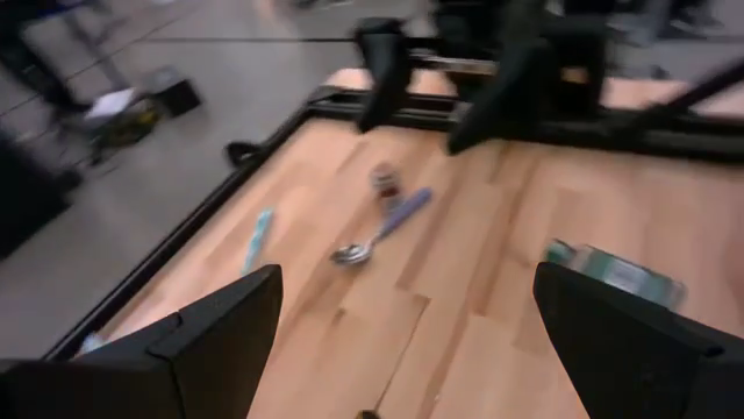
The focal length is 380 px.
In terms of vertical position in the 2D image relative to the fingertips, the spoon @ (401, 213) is further up.
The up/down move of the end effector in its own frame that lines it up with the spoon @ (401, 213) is 10.8 cm down.
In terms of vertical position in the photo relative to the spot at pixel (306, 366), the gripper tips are further up.
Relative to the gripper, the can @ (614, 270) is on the right.
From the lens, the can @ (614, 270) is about 32.3 cm away.
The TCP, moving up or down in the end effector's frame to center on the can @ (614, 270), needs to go 10.2 cm down.
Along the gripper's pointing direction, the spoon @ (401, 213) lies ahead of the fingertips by 35.2 cm.
